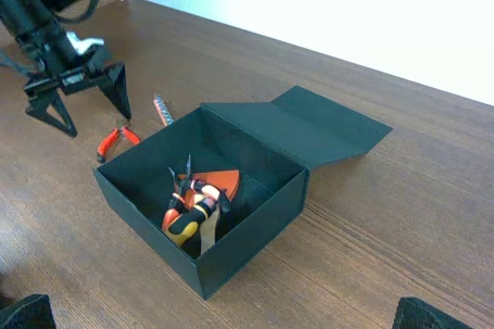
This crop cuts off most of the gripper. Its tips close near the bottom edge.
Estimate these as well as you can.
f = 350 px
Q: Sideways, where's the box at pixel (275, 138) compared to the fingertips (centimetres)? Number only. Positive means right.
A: 6.8
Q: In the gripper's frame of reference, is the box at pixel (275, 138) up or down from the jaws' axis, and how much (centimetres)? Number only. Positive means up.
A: -6.9
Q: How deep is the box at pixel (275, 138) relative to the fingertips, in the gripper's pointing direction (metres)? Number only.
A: 0.388
